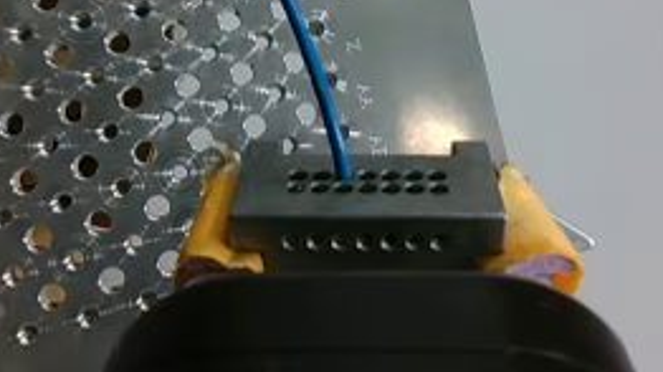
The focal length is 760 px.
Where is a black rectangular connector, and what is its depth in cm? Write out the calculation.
Position in the image: (413, 216)
Opposite edges: (234, 206), (502, 206)
Span in the image = 502 - 234 = 268 px
Physical span ≈ 3.9 cm
Distance from the camera = focal length × physical span / span in the image = 760 × 3.9 / 268 = 11.1 cm
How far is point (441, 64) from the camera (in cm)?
29.3
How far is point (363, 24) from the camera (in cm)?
28.8
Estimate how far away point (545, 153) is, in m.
0.317
